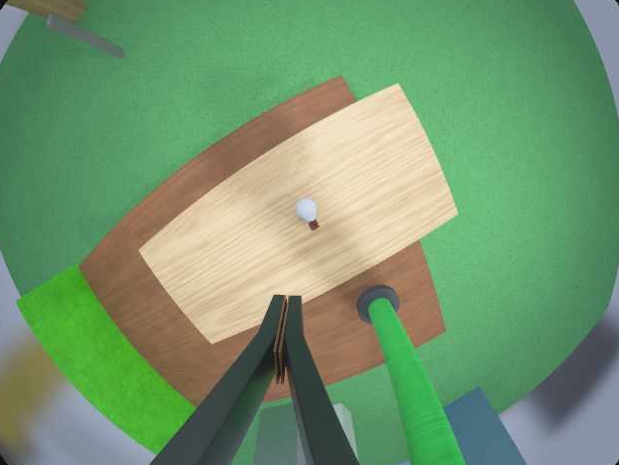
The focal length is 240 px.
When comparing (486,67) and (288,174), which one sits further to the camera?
(486,67)

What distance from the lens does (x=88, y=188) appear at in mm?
1194

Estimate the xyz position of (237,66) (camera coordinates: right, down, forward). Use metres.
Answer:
(-0.393, -0.902, 1.039)

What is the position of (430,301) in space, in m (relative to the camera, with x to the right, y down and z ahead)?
(0.276, 0.157, 0.478)

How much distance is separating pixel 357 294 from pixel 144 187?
1.40 meters

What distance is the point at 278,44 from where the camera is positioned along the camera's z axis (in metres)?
1.01

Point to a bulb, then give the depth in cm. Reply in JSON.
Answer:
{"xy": [308, 212], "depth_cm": 38.5}

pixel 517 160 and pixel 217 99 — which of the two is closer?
pixel 217 99

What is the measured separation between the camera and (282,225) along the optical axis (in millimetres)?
427

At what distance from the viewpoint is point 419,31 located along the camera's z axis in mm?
959

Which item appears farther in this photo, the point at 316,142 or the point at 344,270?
the point at 344,270

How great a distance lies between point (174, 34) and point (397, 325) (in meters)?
1.80

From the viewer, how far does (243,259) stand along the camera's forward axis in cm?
44.5

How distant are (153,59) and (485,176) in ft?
7.33

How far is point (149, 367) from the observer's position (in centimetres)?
54.0

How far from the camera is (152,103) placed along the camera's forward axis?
1.07 meters

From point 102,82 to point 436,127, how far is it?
2.25 m

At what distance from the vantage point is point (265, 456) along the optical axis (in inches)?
49.01
